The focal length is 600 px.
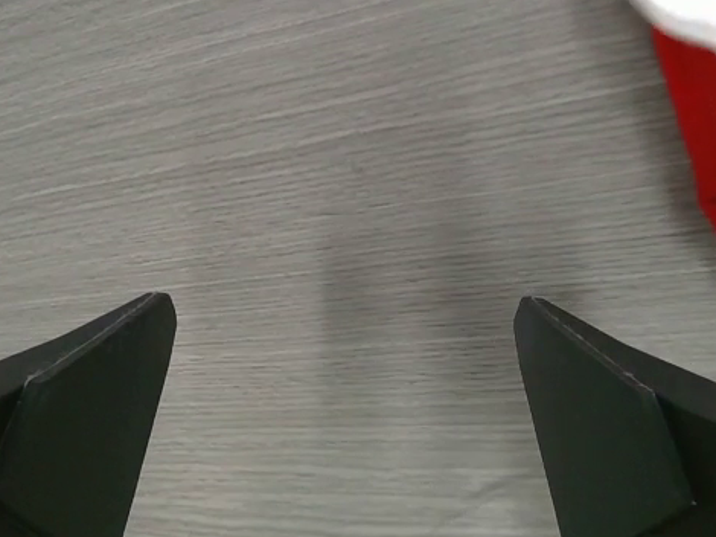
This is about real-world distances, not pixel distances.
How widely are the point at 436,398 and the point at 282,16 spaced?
169mm

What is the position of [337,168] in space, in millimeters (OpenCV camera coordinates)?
(-8, -40, 238)

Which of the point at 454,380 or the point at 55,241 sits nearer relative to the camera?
the point at 454,380

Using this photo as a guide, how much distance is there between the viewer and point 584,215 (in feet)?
0.681

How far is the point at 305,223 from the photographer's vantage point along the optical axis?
0.242m

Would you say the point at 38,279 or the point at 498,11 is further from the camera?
the point at 38,279

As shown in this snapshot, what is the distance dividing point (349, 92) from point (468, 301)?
0.095 meters

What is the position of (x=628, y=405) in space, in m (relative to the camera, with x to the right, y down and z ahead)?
(0.041, 0.021, 0.091)

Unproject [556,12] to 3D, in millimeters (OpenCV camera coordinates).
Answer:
(72, -93, 213)

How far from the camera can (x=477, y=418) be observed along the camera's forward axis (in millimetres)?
217

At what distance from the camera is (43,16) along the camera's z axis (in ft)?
0.961

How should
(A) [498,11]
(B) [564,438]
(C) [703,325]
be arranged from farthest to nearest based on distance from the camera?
1. (A) [498,11]
2. (C) [703,325]
3. (B) [564,438]

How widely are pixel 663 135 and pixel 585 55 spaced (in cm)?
3.9

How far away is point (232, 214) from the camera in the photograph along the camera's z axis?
25.3cm

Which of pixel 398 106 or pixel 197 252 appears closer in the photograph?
pixel 398 106

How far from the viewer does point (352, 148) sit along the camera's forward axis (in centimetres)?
23.6

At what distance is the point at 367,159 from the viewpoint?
9.22 inches

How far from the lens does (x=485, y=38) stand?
221 millimetres

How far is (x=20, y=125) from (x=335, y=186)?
0.175m

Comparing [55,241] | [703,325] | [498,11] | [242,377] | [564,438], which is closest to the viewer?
[564,438]

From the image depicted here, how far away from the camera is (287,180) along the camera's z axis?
0.804 ft

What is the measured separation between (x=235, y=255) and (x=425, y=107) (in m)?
0.099

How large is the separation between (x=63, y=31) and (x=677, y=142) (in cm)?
28.0
